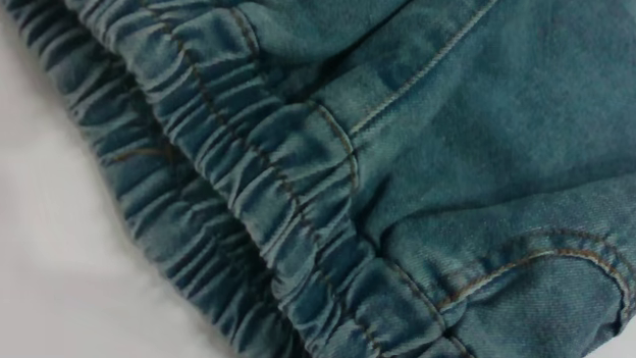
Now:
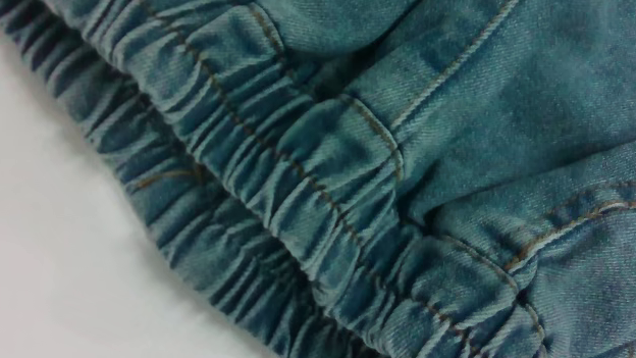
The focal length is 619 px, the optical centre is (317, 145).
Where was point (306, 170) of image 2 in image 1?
[271, 161]
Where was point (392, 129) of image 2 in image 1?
[350, 134]
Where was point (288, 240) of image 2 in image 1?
[249, 221]
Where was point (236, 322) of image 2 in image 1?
[189, 297]
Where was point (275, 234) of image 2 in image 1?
[237, 214]
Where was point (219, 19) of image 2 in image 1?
[203, 17]
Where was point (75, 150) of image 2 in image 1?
[58, 122]
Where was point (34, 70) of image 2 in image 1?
[29, 45]
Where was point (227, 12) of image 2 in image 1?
[211, 12]
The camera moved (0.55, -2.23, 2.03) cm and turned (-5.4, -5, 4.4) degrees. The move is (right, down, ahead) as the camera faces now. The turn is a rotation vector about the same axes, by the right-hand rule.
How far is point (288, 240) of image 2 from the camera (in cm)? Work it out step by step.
In image 1: (249, 221)
Lens distortion: small
Corrected for the turn = (249, 221) rotated by (5.4, 5, -4.4) degrees = (307, 165)
Disparity in y = 165 − 240 = -75 px
Pixels from centre = 165 − 145 = 20 px
Depth = (focal length × move down − pixels from centre × move ahead) ÷ disparity = (619 × (-2.23) − 20 × 2.03) ÷ (-75) = (-1380.37 − 40.6) ÷ (-75) = -1420.97 ÷ (-75) = 18.9 cm
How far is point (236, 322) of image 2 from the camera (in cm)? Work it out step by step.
In image 1: (189, 297)
Lens distortion: small
Corrected for the turn = (189, 297) rotated by (5.4, 5, -4.4) degrees = (256, 242)
Disparity in y = 242 − 322 = -80 px
Pixels from centre = 242 − 145 = 97 px
Depth = (focal length × move down − pixels from centre × move ahead) ÷ disparity = (619 × (-2.23) − 97 × 2.03) ÷ (-80) = (-1380.37 − 196.91) ÷ (-80) = -1577.28 ÷ (-80) = 19.7 cm
